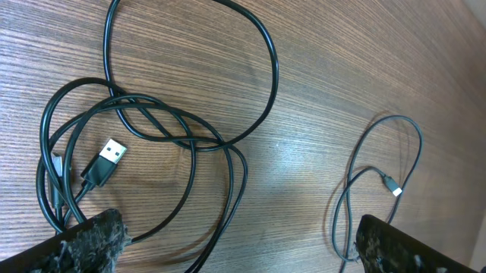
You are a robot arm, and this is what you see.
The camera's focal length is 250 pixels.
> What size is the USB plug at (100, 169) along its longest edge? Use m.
0.033 meters
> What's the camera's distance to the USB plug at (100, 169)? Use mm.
156 millimeters
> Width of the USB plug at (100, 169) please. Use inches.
0.6 inches
